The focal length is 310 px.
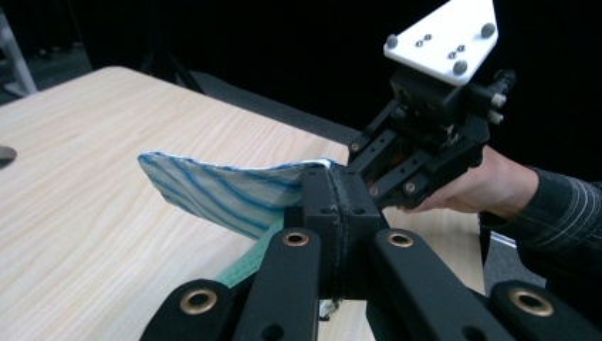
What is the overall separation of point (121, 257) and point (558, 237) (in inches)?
15.29

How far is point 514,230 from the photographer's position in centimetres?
28.5

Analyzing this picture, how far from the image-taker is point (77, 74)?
5.680 ft

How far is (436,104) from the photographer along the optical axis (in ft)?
0.586

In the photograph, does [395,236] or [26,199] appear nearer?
[395,236]

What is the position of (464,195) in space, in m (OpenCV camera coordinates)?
(0.127, 0.019, 0.239)

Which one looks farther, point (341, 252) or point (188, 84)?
point (188, 84)

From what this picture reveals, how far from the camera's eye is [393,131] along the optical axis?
0.720 feet

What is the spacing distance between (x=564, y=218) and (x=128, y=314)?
1.214 ft

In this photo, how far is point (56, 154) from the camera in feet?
1.124

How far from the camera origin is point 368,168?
0.697 feet

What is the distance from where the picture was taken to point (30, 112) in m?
0.390

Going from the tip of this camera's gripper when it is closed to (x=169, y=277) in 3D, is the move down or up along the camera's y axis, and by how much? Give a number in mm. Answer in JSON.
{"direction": "down", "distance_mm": 82}

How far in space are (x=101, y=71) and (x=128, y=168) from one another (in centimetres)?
25.3

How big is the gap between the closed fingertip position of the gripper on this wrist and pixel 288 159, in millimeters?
290

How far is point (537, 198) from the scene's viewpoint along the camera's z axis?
26.8cm

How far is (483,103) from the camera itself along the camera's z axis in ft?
0.573

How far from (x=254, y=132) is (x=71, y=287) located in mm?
269

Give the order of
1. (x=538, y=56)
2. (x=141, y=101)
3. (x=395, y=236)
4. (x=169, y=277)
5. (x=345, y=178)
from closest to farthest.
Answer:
(x=395, y=236)
(x=345, y=178)
(x=169, y=277)
(x=141, y=101)
(x=538, y=56)

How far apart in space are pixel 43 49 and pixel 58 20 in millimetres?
193

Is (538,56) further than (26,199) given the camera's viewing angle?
Yes

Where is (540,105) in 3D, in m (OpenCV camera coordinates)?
(0.840, -0.228, 1.074)

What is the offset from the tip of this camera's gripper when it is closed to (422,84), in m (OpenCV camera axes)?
(0.062, -0.059, 0.069)

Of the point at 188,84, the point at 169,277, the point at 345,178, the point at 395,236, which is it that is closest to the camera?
the point at 395,236

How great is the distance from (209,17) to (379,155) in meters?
1.463

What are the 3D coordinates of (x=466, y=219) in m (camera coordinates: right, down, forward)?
(0.200, 0.059, 0.371)

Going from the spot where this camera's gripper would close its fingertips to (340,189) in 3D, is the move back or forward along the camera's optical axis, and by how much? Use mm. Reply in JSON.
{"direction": "back", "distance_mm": 21}
